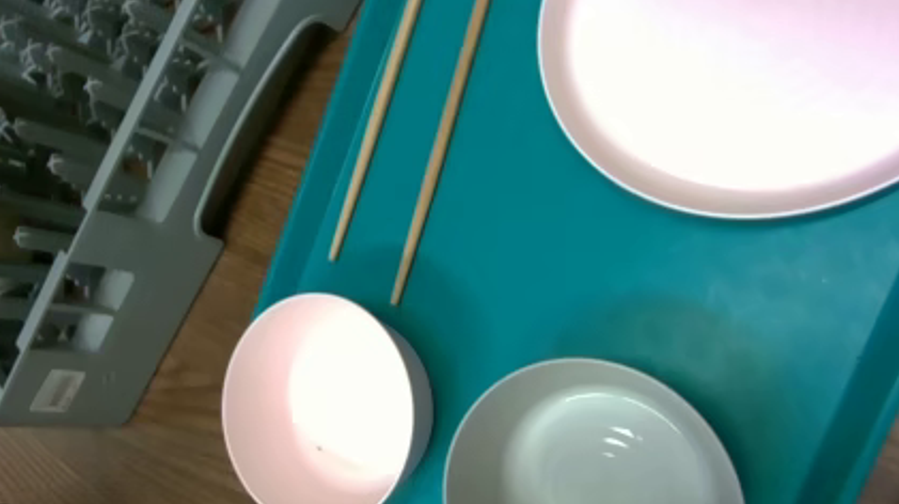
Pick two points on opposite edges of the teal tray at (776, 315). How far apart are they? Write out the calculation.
Real span ~ 30.3 cm
Edge pixels: (299, 194), (897, 406)
Span in pixels = sqrt((897 - 299)**2 + (406 - 194)**2) = 634 px
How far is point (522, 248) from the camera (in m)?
0.353
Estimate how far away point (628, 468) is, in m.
0.311
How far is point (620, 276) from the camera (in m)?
0.326
